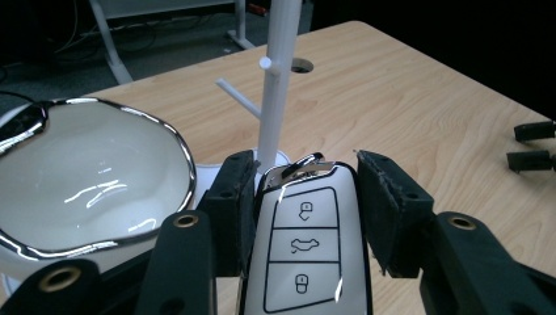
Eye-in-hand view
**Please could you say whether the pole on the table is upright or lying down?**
Upright

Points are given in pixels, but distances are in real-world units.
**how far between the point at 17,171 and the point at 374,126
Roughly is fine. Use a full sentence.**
From the point at 17,171 to the point at 374,126 it is 37 cm.

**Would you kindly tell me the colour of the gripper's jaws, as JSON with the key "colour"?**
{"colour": "black"}

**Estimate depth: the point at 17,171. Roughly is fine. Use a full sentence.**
The point at 17,171 lies at roughly 19 cm from the camera.

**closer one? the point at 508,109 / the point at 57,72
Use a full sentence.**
In the depth comparison of the point at 508,109 and the point at 57,72, the closer one is the point at 508,109.

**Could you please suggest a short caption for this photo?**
Robot gripper holding a car key

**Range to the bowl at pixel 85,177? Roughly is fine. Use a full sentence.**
Looking through the camera, the bowl at pixel 85,177 is about 23 cm away.

